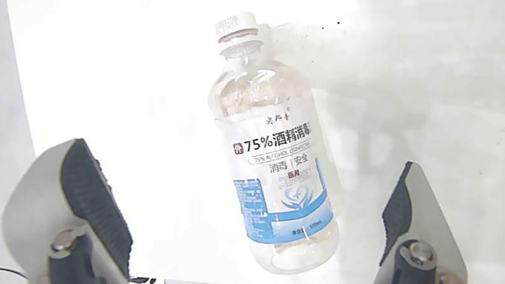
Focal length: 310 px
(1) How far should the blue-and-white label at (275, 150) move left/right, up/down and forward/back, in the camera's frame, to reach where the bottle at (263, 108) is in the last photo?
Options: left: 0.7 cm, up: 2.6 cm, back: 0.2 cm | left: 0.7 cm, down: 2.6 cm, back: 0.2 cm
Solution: left: 0.7 cm, up: 2.6 cm, back: 0.2 cm
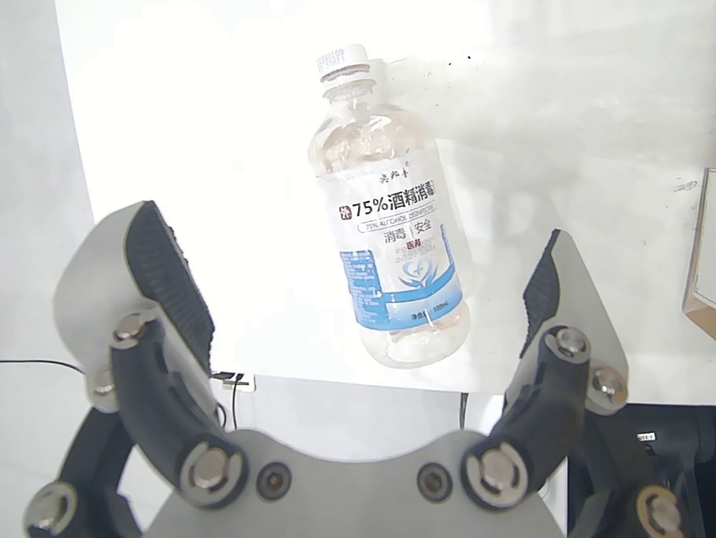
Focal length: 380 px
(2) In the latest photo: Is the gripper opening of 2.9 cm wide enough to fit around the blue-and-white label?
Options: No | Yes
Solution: No
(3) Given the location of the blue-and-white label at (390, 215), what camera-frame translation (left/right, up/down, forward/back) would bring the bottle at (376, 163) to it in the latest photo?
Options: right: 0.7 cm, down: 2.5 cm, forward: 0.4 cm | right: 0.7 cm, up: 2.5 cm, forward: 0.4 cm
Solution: right: 0.7 cm, down: 2.5 cm, forward: 0.4 cm
